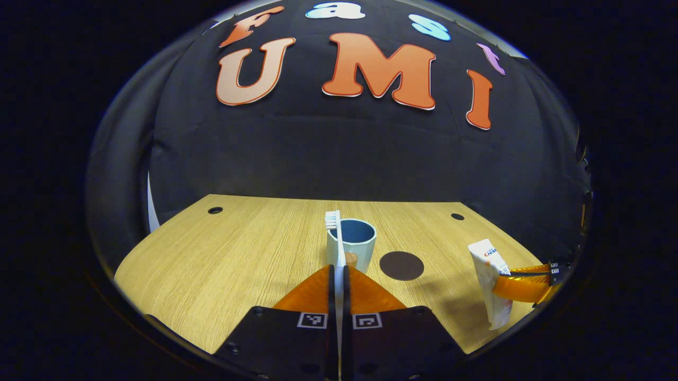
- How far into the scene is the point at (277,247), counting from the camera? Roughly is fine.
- 37 centimeters
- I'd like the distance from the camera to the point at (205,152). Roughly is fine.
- 52 centimeters
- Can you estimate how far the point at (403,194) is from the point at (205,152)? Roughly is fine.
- 83 centimeters
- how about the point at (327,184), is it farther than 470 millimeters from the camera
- yes
